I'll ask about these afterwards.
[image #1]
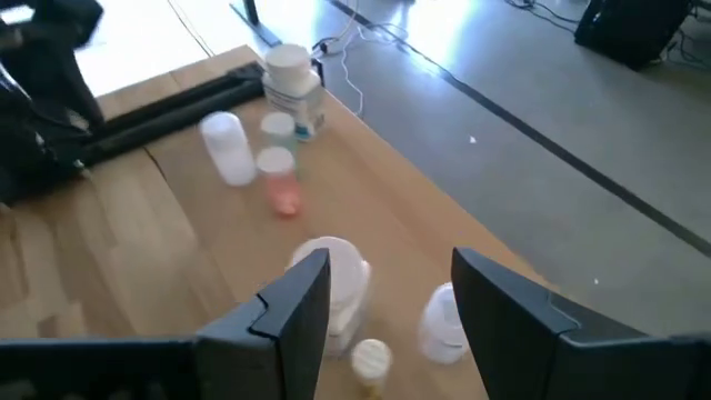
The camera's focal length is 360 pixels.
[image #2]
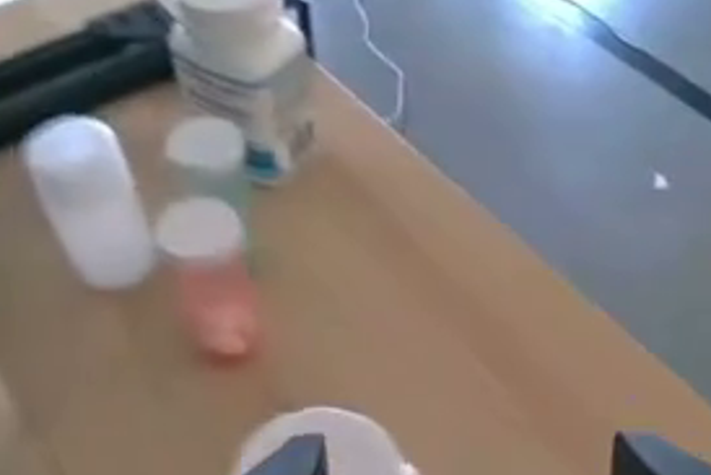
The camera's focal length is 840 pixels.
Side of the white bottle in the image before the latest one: left.
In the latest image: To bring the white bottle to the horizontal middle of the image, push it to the right.
